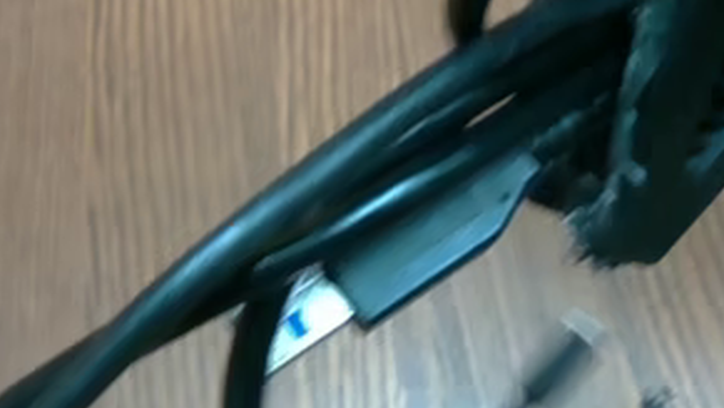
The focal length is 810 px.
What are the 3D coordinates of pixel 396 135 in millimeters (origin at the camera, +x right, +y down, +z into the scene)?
(4, -7, 86)

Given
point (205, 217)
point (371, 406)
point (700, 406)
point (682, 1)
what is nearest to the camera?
point (682, 1)

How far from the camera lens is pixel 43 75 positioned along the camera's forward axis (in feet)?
1.79

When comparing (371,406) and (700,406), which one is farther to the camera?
(371,406)

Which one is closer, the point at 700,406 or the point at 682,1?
the point at 682,1

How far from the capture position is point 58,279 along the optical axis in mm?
482

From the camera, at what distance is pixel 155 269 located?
46.8 centimetres

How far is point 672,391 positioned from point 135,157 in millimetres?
331

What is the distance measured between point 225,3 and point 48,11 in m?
0.12

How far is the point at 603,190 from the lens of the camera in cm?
10.9

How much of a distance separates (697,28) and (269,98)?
41.2 centimetres

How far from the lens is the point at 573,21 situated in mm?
93

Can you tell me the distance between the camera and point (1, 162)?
52.6 cm

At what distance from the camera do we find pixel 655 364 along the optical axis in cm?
37.2

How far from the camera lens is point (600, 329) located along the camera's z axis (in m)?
0.39

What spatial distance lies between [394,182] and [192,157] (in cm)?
41.4

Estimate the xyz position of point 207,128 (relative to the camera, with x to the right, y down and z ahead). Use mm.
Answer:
(-88, -43, 496)

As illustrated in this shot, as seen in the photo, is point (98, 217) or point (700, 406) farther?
point (98, 217)

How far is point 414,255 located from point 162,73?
45.4 centimetres

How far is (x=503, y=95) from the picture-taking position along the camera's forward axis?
9.3 centimetres

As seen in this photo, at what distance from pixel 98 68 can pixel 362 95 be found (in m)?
0.17

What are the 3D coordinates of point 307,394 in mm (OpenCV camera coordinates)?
(-27, 98, 415)

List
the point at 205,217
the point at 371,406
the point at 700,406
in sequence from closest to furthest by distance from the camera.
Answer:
the point at 700,406 → the point at 371,406 → the point at 205,217
